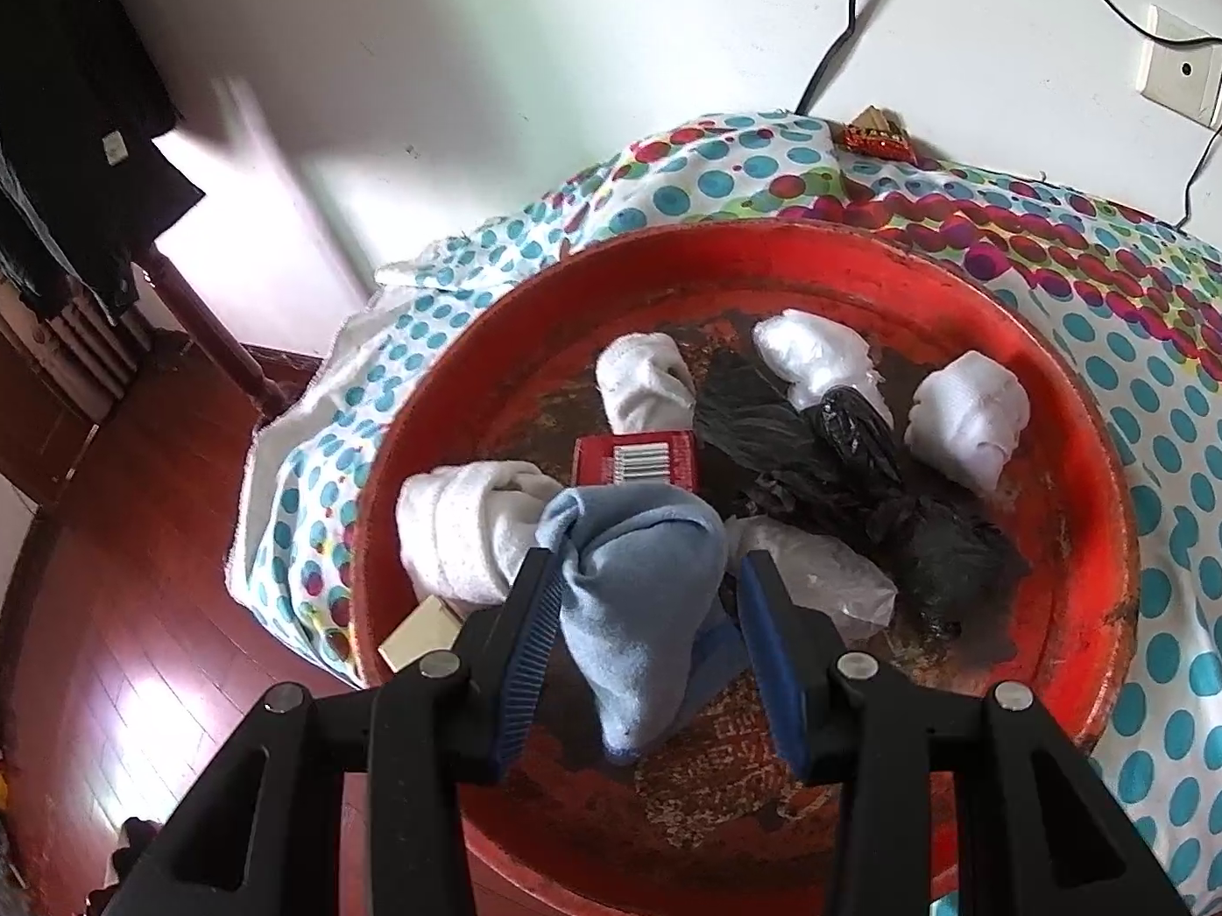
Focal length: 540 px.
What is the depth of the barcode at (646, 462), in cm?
19.3
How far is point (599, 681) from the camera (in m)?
0.138
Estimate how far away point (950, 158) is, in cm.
36.8
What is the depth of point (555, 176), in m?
0.529
